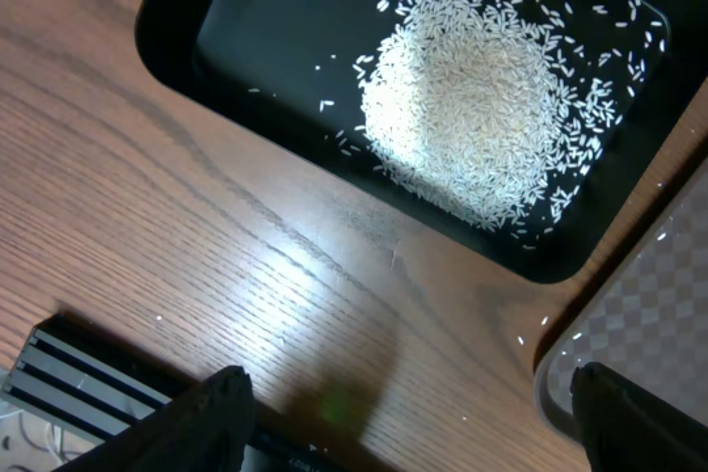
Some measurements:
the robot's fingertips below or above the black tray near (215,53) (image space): below
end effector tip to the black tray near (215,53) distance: 23.9 cm
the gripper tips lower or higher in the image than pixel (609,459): higher
